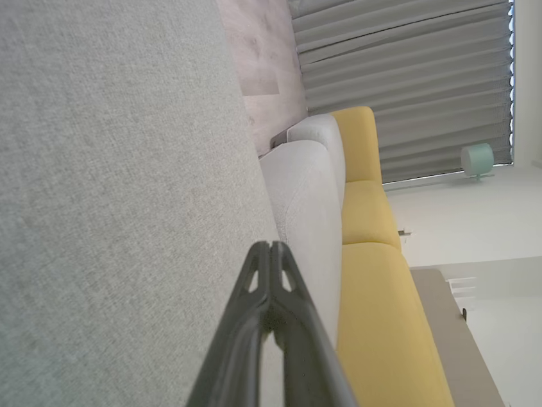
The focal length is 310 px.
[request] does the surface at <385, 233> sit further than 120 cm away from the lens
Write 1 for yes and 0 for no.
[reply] 1
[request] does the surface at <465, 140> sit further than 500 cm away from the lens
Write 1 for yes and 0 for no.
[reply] 0
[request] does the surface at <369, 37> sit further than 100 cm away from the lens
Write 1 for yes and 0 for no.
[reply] 1
